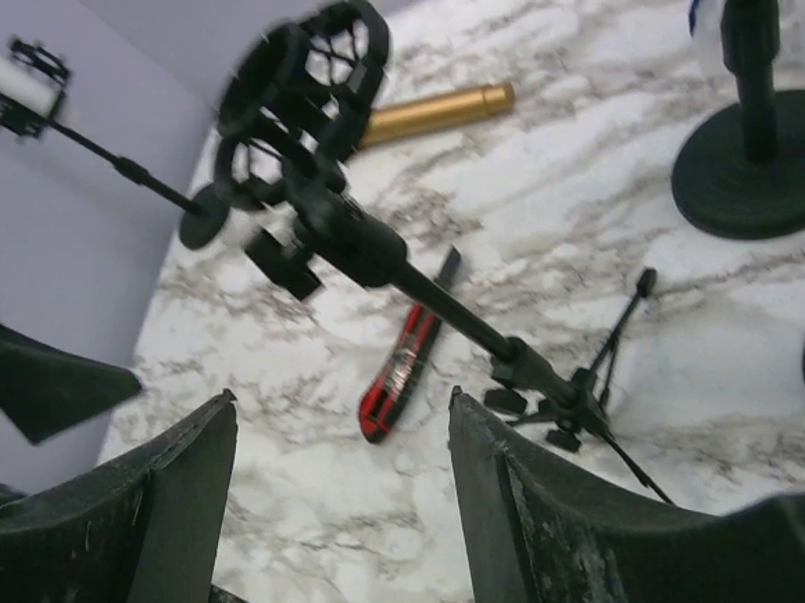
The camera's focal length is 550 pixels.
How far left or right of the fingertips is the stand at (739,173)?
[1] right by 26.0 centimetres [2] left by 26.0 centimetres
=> 1
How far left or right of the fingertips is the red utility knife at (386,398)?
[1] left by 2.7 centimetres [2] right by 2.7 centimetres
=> 2
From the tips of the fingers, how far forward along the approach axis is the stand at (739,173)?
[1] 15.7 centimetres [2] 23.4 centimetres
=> 2
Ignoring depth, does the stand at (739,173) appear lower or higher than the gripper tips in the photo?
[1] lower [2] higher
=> 2
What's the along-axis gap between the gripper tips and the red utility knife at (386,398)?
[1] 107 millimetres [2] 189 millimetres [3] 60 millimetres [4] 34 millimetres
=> 2
